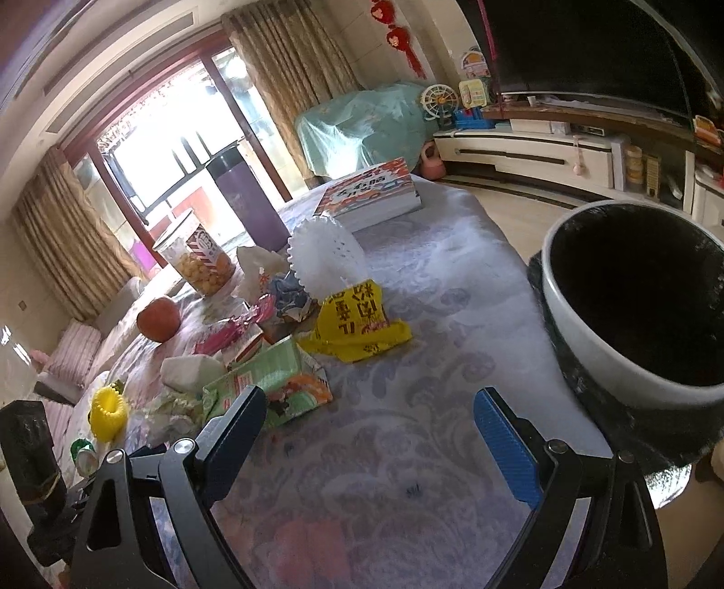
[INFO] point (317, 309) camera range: 250 millimeters.
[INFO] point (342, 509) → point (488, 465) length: 78 millimeters.
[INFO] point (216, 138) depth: 2352 millimeters.
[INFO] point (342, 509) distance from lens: 121 millimeters.
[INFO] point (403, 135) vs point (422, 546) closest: Point (422, 546).
